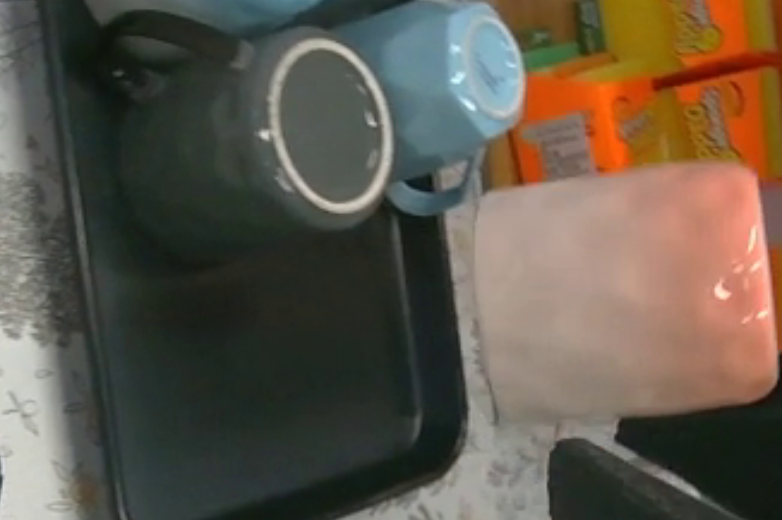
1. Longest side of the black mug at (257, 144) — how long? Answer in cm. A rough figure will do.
11 cm
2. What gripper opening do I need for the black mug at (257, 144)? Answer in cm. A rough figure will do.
8 cm
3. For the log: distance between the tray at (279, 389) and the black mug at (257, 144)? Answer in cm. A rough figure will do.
15 cm
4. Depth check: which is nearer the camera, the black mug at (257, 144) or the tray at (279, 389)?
The black mug
